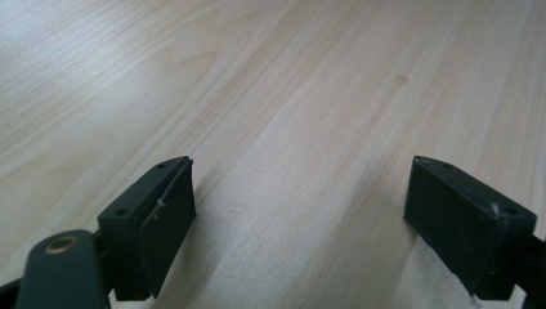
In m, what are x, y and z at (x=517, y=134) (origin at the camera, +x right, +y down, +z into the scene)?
(0.108, -0.009, 0.123)

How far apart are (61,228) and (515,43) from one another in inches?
9.07

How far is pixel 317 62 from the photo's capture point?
14.1cm

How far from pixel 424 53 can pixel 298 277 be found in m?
0.129

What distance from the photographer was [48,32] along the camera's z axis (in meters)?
0.148

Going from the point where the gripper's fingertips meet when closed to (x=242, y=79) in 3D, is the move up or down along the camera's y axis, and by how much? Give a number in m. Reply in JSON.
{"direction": "up", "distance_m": 0.044}

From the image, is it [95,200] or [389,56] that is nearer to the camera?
[95,200]

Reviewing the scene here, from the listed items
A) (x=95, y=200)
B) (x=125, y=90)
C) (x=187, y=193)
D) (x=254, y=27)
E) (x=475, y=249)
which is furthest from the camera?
(x=254, y=27)

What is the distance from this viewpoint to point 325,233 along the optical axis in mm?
102

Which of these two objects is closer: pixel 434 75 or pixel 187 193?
pixel 187 193

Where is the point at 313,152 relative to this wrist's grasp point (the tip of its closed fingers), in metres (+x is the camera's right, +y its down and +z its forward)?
(0.007, -0.008, 0.003)

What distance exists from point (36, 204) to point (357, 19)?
0.175 m

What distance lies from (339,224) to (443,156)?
2.19 inches

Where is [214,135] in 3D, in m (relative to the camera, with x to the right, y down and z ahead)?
(-0.025, -0.008, 0.120)

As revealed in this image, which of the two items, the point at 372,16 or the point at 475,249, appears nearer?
the point at 475,249

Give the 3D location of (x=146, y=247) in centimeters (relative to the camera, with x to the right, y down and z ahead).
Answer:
(-2.8, 2.1, 6.2)

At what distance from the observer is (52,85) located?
0.131 m

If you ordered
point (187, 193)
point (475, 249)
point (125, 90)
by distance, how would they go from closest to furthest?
point (475, 249)
point (187, 193)
point (125, 90)

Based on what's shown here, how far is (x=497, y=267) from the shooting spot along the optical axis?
6.1 centimetres

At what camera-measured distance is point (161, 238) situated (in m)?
0.068

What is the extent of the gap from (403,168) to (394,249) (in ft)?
0.110

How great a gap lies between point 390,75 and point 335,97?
33mm

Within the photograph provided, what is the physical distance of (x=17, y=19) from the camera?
0.497ft

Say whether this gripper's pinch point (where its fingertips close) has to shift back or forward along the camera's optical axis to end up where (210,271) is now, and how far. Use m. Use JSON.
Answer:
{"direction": "back", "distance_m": 0.019}

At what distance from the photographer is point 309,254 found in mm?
98

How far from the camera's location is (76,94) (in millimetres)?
129

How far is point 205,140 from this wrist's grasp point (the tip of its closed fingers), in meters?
0.041
